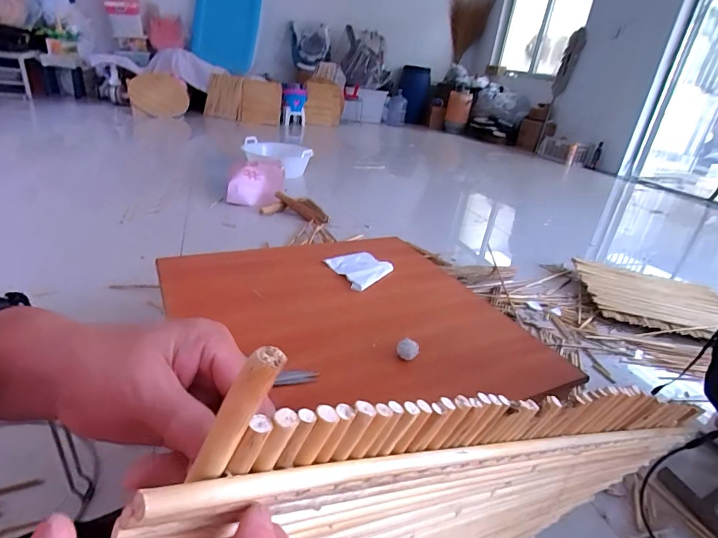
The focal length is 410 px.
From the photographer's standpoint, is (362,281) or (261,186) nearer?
(362,281)

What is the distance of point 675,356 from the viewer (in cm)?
126.0

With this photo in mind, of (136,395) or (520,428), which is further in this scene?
(520,428)

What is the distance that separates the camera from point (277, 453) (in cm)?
14.9

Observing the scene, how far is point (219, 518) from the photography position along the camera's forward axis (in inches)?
5.65

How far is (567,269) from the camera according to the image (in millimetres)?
1774

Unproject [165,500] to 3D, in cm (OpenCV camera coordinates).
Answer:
(-5.9, 7.0, 12.6)

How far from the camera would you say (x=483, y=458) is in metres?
0.221

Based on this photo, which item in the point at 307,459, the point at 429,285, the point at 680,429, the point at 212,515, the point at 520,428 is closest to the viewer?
the point at 212,515

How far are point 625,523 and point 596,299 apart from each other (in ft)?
2.964

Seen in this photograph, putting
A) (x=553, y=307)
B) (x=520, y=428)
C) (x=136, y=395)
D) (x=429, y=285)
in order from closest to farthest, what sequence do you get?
(x=136, y=395)
(x=520, y=428)
(x=429, y=285)
(x=553, y=307)

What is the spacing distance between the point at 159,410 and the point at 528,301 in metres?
1.463

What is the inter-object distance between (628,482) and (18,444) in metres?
1.176

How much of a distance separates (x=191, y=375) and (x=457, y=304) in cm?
85.1

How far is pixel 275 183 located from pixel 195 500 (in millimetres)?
2108

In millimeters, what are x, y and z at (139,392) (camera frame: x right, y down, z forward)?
(-103, 58, 193)

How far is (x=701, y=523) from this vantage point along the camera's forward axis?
758mm

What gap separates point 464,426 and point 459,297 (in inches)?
32.16

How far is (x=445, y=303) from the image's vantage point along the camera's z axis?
1005 millimetres

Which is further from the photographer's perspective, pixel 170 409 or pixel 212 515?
pixel 170 409

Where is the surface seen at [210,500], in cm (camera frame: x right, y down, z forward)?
(-4.8, 7.5, 13.4)

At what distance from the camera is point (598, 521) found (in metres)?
0.758

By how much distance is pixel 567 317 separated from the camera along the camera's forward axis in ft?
4.644
